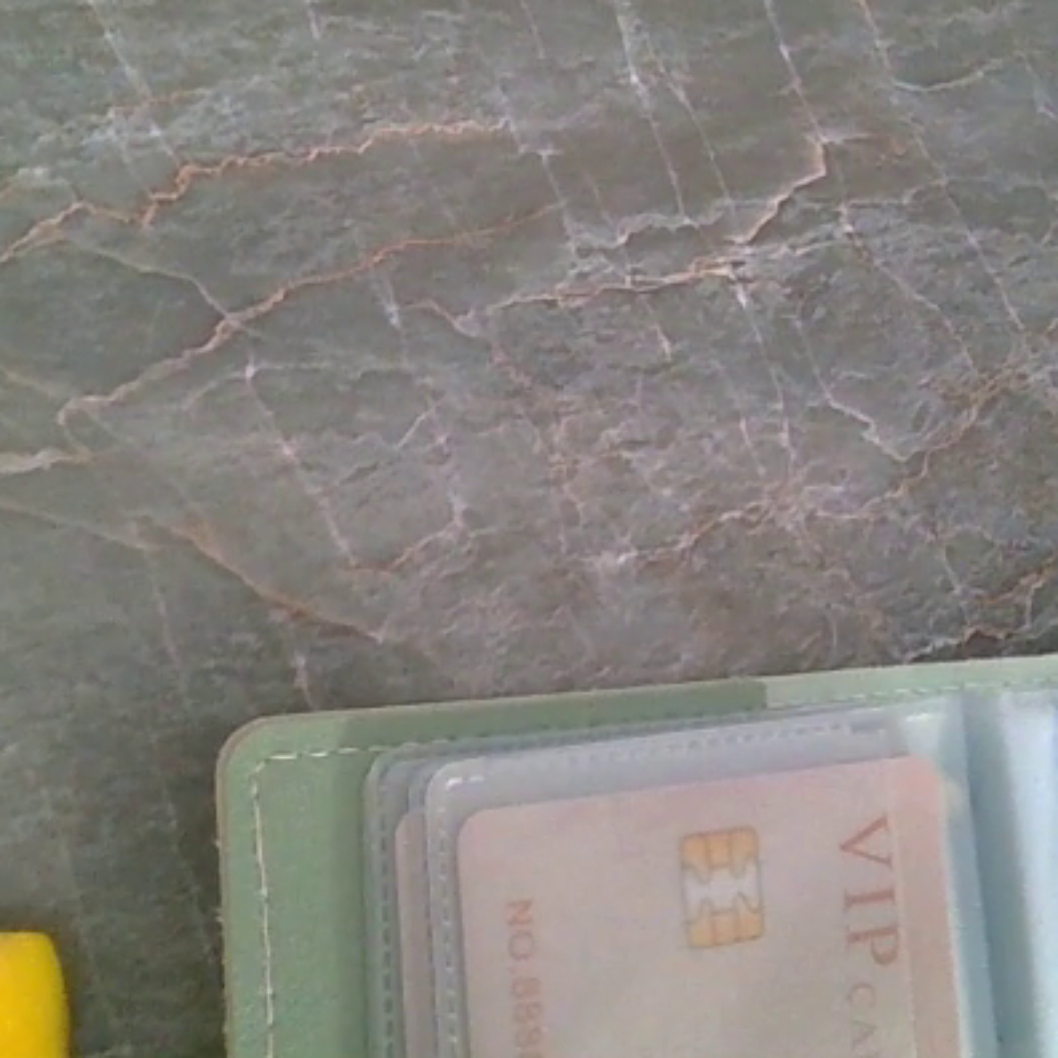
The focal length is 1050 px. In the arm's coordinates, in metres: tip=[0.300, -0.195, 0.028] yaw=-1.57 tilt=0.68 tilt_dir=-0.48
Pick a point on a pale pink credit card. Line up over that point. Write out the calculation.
Pale pink credit card: at (709, 968)
Going straight down, the gripper lands at: (530, 925)
Error right in the image ≈ 0.017 m
Error up in the image ≈ -0.005 m
Image right, in the arm's axes = (cos(yaw), sin(yaw)) = (cos(-1.57), sin(-1.57)) = (0.001, -1.000)
Image up, in the arm's axes = (-sin(yaw), cos(yaw)) = (1.000, 0.001)
Move = error right × image right + error up × image up = 0.017 × (0.001, -1.000) + (-0.005) × (1.000, 0.001) = (-0.005, -0.017) m
New position = tip + move = (0.300, -0.195) + (-0.005, -0.017) = (0.295, -0.212) m
Distance to move = √((-0.005)² + (-0.017)²) = 0.018 m
Already lined up (within 0.02 m)? 0.018 < 0.02, so yes
